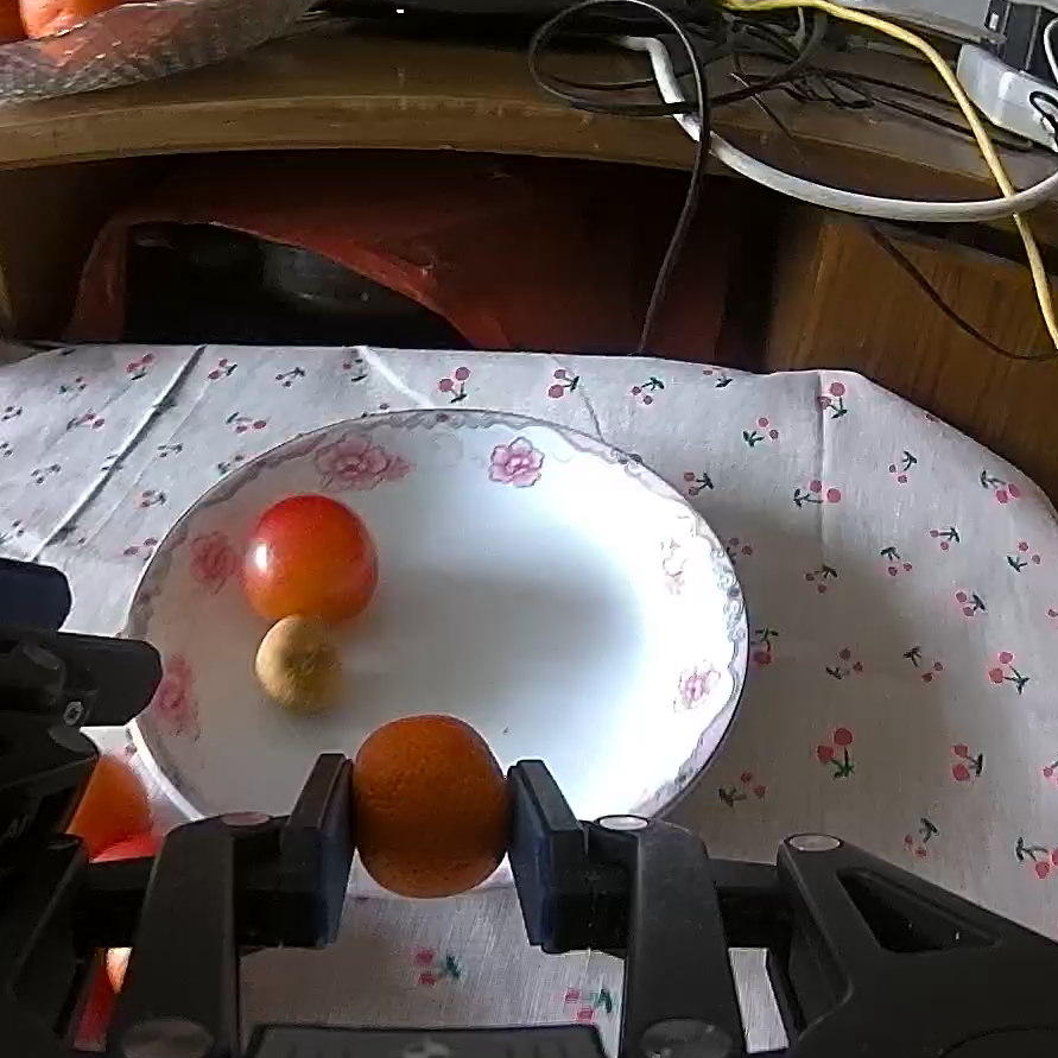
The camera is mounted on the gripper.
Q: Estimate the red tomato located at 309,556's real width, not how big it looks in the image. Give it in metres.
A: 0.040 m
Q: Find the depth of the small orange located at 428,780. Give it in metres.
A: 0.130 m
